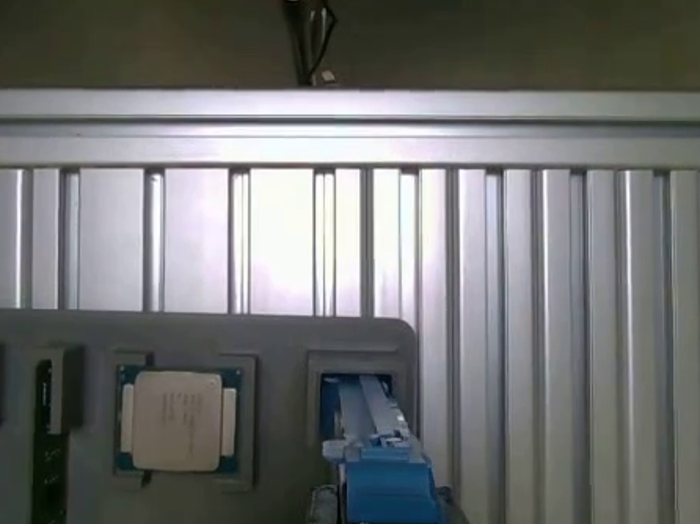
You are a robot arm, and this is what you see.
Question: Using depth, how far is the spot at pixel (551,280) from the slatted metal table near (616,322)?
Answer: 3.6cm.

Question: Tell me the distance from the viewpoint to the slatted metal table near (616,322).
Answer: 29.1cm.

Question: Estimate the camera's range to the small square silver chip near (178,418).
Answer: 25.6cm.

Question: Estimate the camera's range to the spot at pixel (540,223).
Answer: 29.2cm.

